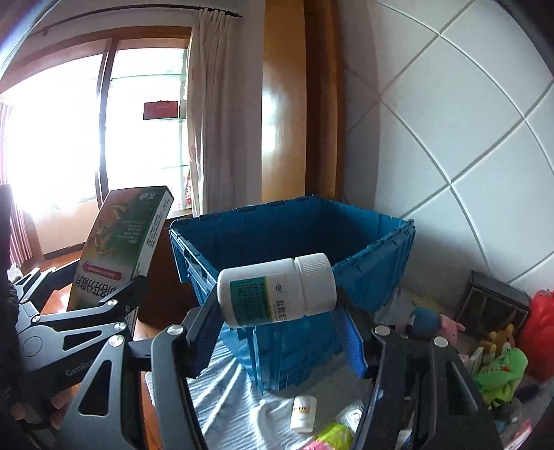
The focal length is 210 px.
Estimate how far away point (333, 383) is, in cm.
39.2
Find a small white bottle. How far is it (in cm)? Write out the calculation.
Location: (283, 289)
Endpoints: (218, 301), (334, 281)
Apparent size = sqrt((334 - 218)**2 + (301 - 281)**2) = 118 px
Physical size ~ 5.6 cm
Depth = focal length * physical size / apparent size = 210 * 5.6 / 118 = 10.0 cm
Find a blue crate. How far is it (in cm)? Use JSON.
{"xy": [274, 236], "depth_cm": 71.3}
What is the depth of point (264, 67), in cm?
84.0
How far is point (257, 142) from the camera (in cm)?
132.9
